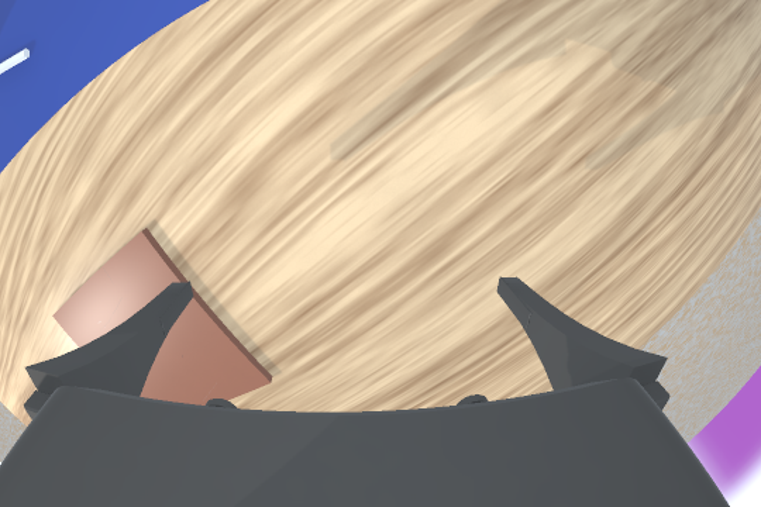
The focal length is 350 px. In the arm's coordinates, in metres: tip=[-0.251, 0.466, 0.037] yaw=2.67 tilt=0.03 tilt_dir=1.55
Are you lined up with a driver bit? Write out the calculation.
Driver bit: pixel (6, 65)
Going straight down, the gripper lands at: (343, 238)
Gap right in the picture: about -0.182 m
Gap up in the picture: about 0.111 m
Picture right, in the arm's axes = (cos(yaw), sin(yaw)) = (cos(2.67), sin(2.67)) = (-0.891, 0.454)
Picture up, in the arm's axes = (-sin(yaw), cos(yaw)) = (-0.454, -0.891)
Move = gap right * picture right + gap up * picture up = -0.182 * (-0.891, 0.454) + 0.111 * (-0.454, -0.891) = (0.112, -0.182) m
Target = tip + move = (-0.251, 0.466) + (0.112, -0.182) = (-0.139, 0.284) m
Distance to move = sqrt(0.112^2 + (-0.182)^2) = 0.214 m
Lined up (within 0.02 m)? 0.214 >= 0.02, so no
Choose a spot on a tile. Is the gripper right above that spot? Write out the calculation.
Tile: pixel (190, 345)
Going straight down, the gripper lands at: (343, 238)
Gap right in the picture: about -0.086 m
Gap up in the picture: about -0.060 m
Picture right, in the arm's axes = (cos(yaw), sin(yaw)) = (cos(2.67), sin(2.67)) = (-0.891, 0.454)
Picture up, in the arm's axes = (-sin(yaw), cos(yaw)) = (-0.454, -0.891)
Move = gap right * picture right + gap up * picture up = -0.086 * (-0.891, 0.454) + (-0.060) * (-0.454, -0.891) = (0.104, 0.014) m
Target = tip + move = (-0.251, 0.466) + (0.104, 0.014) = (-0.147, 0.480) m
Distance to move = sqrt(0.104^2 + 0.014^2) = 0.105 m
Lined up (within 0.02 m)? 0.105 >= 0.02, so no
